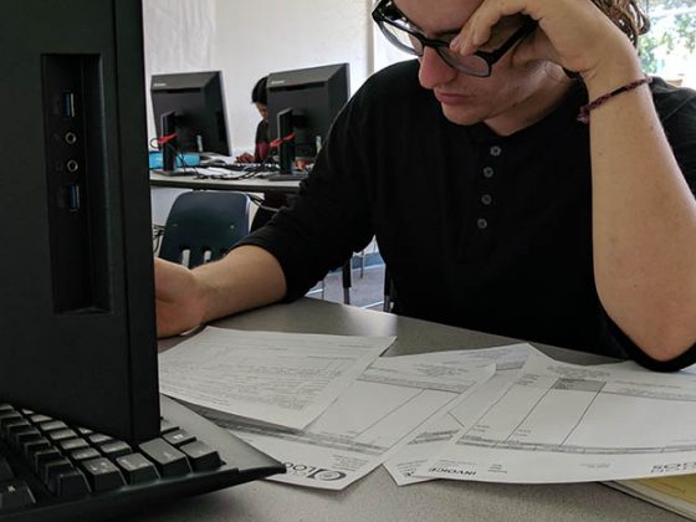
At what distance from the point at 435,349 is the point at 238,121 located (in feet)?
13.2

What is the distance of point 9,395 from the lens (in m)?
0.46

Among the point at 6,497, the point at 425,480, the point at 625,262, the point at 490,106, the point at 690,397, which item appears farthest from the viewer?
the point at 490,106

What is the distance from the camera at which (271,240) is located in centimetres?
110

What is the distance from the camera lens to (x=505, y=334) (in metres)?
1.07

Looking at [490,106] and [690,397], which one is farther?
[490,106]

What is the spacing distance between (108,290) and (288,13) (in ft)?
15.2

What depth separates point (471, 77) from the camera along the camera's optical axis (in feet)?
3.19

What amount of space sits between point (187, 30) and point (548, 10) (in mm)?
3870

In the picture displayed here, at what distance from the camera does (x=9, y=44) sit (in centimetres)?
42

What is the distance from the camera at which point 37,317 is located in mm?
451

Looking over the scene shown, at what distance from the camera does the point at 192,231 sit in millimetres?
2500

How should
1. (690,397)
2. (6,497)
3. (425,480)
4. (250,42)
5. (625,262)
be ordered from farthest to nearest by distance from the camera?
(250,42)
(625,262)
(690,397)
(425,480)
(6,497)

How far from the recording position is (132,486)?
45 cm

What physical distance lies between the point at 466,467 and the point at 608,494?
0.09 m

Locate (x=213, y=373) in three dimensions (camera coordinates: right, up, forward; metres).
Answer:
(-0.13, -0.10, 0.76)

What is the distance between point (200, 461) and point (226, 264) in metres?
0.56

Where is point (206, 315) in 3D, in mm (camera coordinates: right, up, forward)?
(-166, -63, 965)

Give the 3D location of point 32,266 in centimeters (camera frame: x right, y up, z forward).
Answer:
(-17, 0, 44)

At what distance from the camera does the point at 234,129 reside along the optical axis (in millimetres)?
4714

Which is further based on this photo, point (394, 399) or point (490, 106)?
point (490, 106)

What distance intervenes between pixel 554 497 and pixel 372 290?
4109 mm
